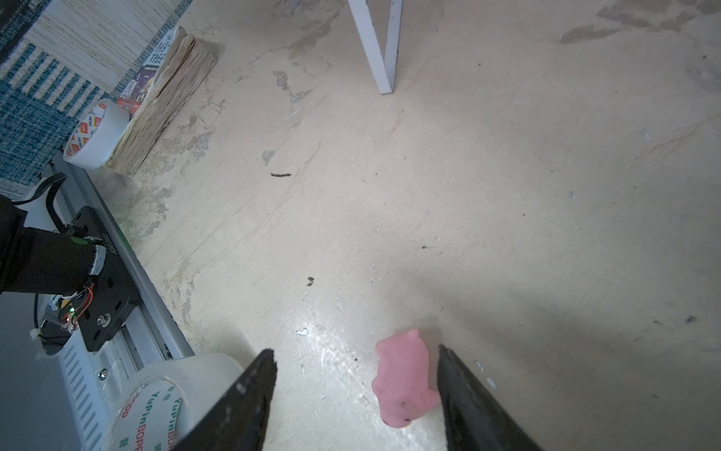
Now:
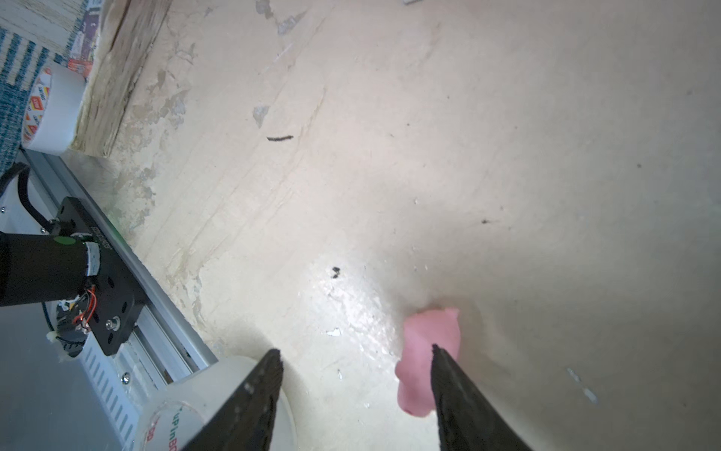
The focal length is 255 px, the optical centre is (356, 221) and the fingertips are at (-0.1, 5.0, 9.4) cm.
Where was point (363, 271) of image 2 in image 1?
[332, 281]
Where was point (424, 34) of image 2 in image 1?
[392, 115]
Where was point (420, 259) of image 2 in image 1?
[376, 273]
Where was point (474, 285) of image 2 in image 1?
[414, 294]
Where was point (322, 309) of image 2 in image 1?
[295, 312]
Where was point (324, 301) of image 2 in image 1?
[298, 305]
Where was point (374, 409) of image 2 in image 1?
[328, 399]
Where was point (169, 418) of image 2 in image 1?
[148, 395]
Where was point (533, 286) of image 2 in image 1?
[455, 297]
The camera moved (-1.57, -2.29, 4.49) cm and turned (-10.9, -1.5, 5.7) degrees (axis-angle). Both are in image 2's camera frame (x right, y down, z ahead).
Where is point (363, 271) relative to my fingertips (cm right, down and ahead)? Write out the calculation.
In image 1: (332, 281)
Lens distortion: small
Corrected for the turn = (332, 281) rotated by (10.9, 1.5, -5.7) degrees = (343, 233)
Parallax in y = 233 - 271 = -38 px
Pixels from centre = 233 - 221 = 12 px
Depth = (focal length * move down - pixels from centre * move ahead) / parallax = (255 * (-2.29) - 12 * 4.49) / (-38) = (-583.95 - 53.88) / (-38) = -637.83 / (-38) = 16.8 cm
Right of the camera ~ 0.5 cm
Down from the camera ~ 3.0 cm
Offset = (right, down, depth) - fingertips = (0.5, 3.0, 16.8) - (-0.1, 5.0, 9.4) = (0.6, -2.0, 7.4) cm
Between the fingers? no
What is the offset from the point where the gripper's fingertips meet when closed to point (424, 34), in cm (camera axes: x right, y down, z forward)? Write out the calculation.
In image 1: (392, 115)
Lens distortion: small
Corrected for the turn = (392, 115) rotated by (10.9, 1.5, -5.7) degrees = (389, 48)
Parallax in x = 389 - 424 = -35 px
Pixels from centre = 389 - 356 = 33 px
Depth = (focal length * move right - pixels from centre * move ahead) / parallax = (255 * (-1.57) - 33 * 4.49) / (-35) = (-400.35 - 148.17) / (-35) = -548.52 / (-35) = 15.7 cm
Right of the camera ~ 4.2 cm
Down from the camera ~ -10.9 cm
Offset = (right, down, depth) - fingertips = (4.2, -10.9, 15.7) - (-0.1, 5.0, 9.4) = (4.3, -15.9, 6.3) cm
Between the fingers? no
